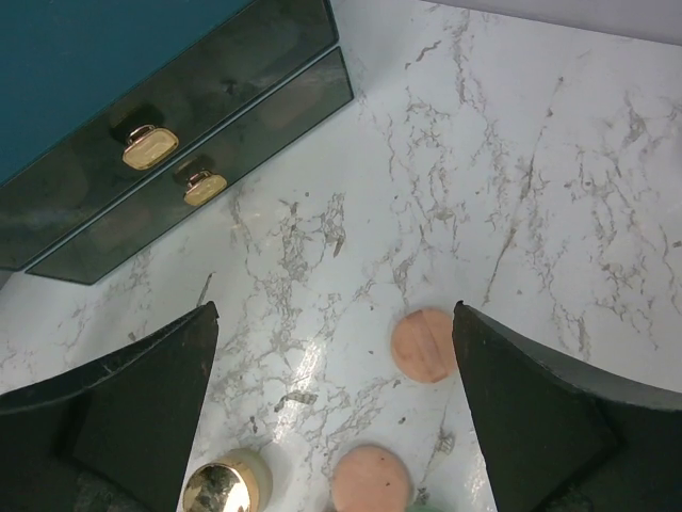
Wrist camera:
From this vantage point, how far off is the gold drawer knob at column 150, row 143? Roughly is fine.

Around 0.29 meters

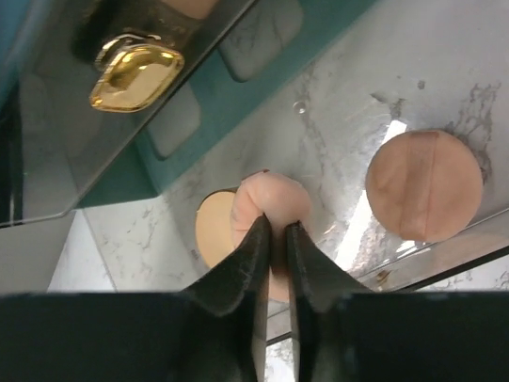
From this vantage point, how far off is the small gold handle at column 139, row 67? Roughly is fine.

Around 0.13 meters

